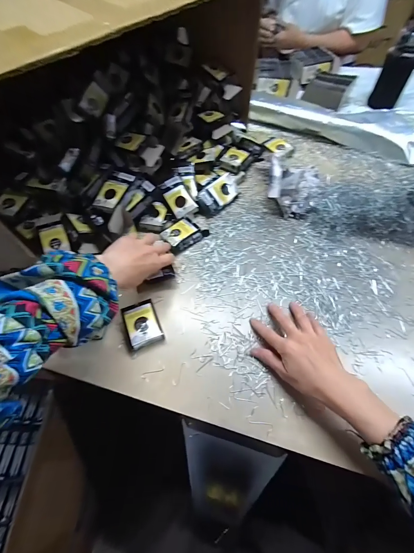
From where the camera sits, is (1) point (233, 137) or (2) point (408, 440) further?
(1) point (233, 137)

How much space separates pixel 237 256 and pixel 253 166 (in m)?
0.299

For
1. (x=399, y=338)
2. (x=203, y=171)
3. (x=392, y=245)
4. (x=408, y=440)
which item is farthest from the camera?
(x=203, y=171)

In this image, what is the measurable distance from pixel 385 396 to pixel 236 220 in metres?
0.398

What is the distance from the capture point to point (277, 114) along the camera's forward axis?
2.367 feet

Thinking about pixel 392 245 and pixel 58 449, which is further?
pixel 392 245

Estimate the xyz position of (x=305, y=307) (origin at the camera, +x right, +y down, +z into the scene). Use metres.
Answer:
(0.170, 0.052, 0.444)

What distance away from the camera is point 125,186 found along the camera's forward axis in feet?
1.618

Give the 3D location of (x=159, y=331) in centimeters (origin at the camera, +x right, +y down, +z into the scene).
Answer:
(-7.7, 8.9, 42.1)

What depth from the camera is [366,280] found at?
46.6 centimetres

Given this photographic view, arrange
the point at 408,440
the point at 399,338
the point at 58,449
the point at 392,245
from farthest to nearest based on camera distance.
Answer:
the point at 392,245
the point at 58,449
the point at 399,338
the point at 408,440

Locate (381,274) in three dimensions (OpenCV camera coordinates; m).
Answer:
(0.318, -0.003, 0.469)

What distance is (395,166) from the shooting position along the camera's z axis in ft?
2.076

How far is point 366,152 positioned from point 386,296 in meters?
0.432

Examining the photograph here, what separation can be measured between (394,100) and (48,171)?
95.3 centimetres

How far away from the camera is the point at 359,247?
0.505 metres

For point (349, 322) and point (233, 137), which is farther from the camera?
point (233, 137)

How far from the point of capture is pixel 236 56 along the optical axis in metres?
0.590

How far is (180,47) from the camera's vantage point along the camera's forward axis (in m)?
0.630

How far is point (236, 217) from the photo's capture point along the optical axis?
564 millimetres

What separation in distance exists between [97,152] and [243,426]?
551mm

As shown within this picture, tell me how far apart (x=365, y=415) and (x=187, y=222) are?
16.76 inches

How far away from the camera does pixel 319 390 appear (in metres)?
0.321
